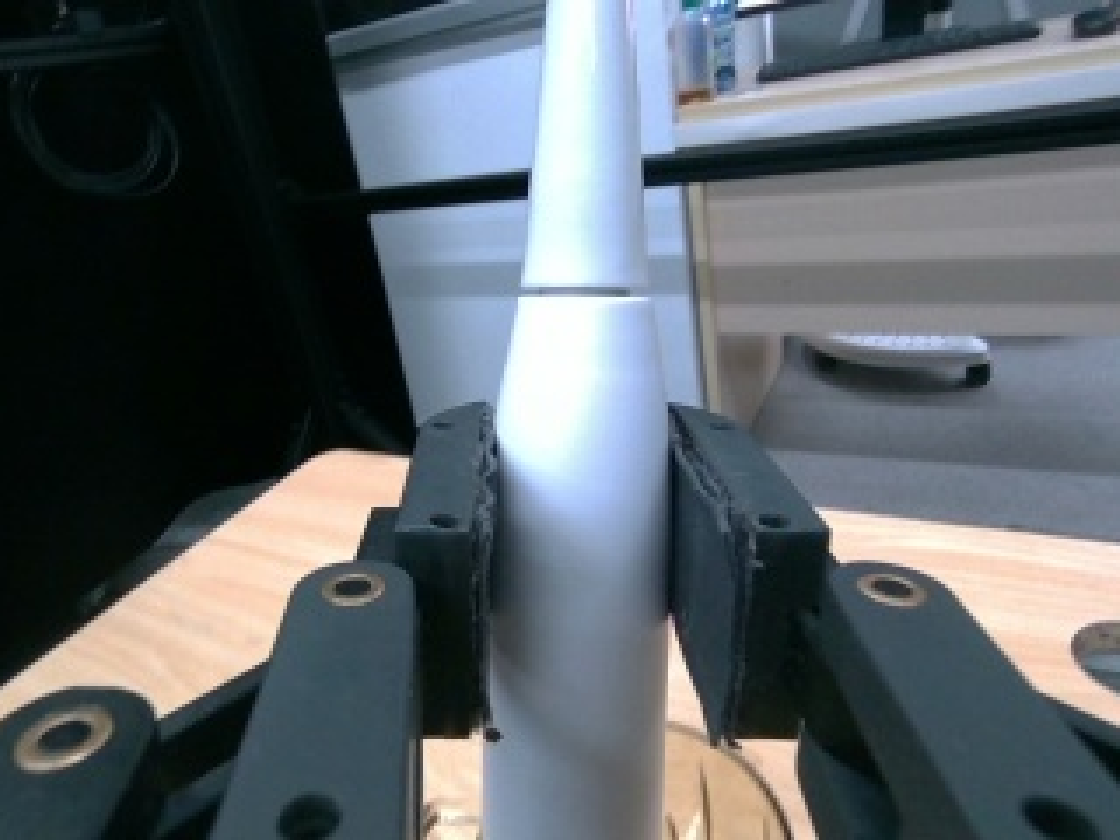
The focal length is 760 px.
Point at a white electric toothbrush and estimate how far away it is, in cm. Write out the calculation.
Location: (575, 757)
Opposite edges: (498, 417), (665, 424)
Size in pixels = √((665 − 498)² + (424 − 417)²) = 167 px
Actual size ≈ 2.1 cm
Distance = focal length × actual size / size in pixels = 760 × 2.1 / 167 = 9.6 cm
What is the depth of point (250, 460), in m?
1.626
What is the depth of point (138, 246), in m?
1.365
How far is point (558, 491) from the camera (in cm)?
9.2
